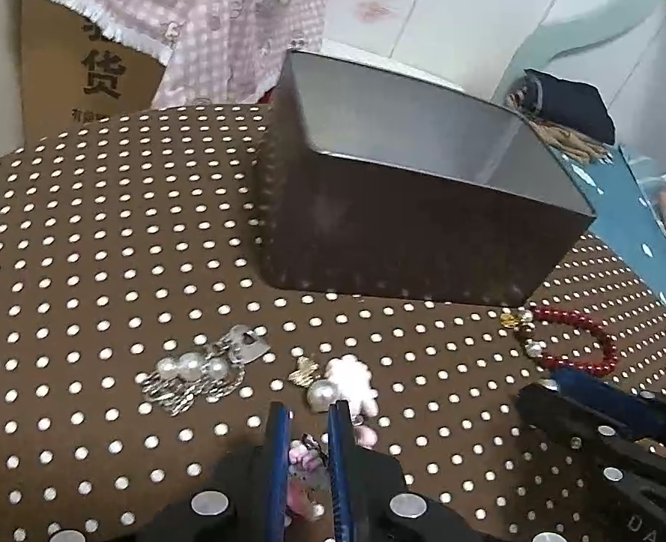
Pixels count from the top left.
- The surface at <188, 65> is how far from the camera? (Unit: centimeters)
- about 66.7 centimeters
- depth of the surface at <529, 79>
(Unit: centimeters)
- about 127.7 centimeters
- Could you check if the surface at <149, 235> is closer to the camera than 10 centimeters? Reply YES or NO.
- NO
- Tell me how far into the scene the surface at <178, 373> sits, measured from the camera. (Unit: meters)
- about 0.149 meters
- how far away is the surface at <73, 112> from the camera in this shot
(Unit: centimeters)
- about 85.6 centimeters
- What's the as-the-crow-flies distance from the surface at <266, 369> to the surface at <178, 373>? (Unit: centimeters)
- about 3.3 centimeters
